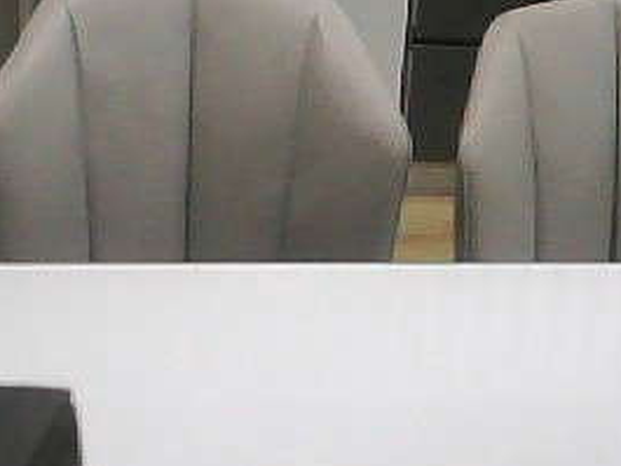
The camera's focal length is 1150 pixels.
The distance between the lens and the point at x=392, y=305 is 0.86m.
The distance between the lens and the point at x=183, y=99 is 1.37m.
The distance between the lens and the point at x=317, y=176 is 1.34m.
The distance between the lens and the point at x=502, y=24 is 1.40m.
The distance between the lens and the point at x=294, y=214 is 1.36m.
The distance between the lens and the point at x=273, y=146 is 1.36m.
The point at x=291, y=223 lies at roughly 1.36m from the camera.
